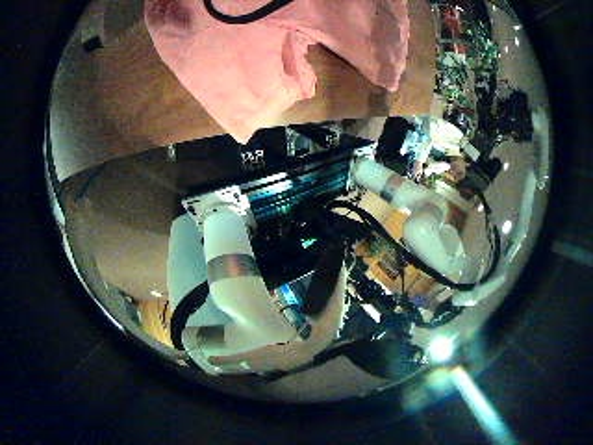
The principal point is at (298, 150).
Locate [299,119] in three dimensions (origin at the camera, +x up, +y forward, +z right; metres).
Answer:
(0.052, 0.237, 0.001)

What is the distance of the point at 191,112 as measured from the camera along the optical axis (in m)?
0.152

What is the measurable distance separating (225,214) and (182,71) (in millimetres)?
274

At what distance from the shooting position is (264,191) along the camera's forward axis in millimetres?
326

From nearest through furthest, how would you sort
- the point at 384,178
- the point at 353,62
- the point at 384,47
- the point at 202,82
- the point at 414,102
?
the point at 202,82 < the point at 353,62 < the point at 384,47 < the point at 384,178 < the point at 414,102

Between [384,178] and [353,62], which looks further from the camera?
[384,178]

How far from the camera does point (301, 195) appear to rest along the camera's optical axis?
0.394 m

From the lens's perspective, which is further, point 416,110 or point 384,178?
point 416,110

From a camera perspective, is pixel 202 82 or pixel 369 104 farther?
pixel 369 104

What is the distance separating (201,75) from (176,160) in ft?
3.047

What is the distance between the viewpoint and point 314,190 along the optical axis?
41.2 centimetres

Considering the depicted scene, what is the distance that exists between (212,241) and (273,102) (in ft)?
0.866

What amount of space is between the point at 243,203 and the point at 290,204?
141 mm

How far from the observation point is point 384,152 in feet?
2.700

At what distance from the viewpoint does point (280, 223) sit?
40.0cm

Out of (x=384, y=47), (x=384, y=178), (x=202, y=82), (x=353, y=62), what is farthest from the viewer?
(x=384, y=178)

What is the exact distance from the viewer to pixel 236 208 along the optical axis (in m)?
0.283

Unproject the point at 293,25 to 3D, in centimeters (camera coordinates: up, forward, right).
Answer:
(16.7, 14.7, -0.6)

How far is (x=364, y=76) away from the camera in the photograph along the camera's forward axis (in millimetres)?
267

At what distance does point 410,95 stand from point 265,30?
52.1cm

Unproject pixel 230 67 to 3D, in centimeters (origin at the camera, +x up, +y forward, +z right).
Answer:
(10.8, 15.5, -8.9)

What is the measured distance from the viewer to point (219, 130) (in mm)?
180

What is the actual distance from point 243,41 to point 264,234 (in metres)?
0.468
